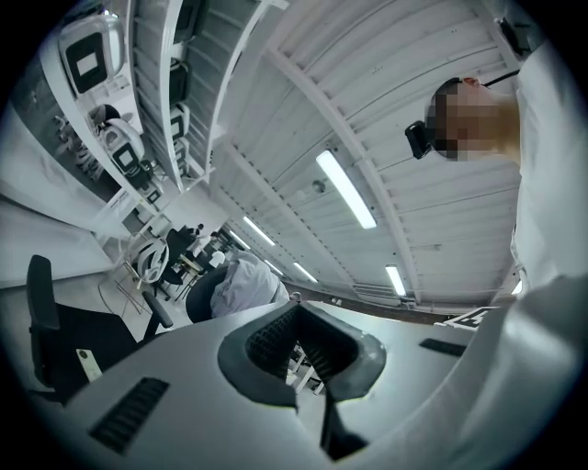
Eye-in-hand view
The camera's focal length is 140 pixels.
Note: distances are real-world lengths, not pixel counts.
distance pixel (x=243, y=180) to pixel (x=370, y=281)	4.44 m
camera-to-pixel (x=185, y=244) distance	2.17 m
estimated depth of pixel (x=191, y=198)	3.90 m
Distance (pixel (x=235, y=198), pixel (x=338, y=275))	4.09 m
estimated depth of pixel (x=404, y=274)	2.61 m
